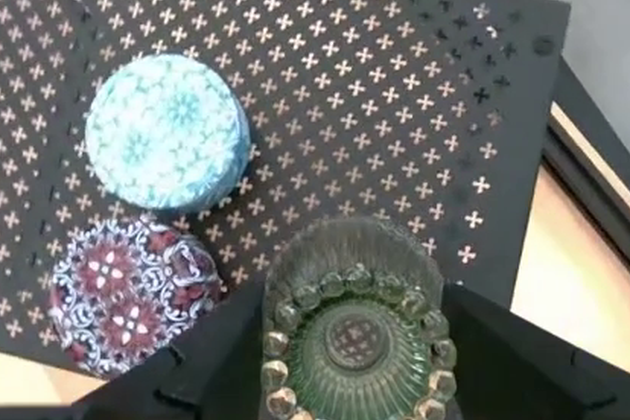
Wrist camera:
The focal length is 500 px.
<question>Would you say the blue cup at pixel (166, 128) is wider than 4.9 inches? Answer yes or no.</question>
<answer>no</answer>
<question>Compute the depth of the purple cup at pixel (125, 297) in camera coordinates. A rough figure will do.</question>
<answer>7 inches</answer>
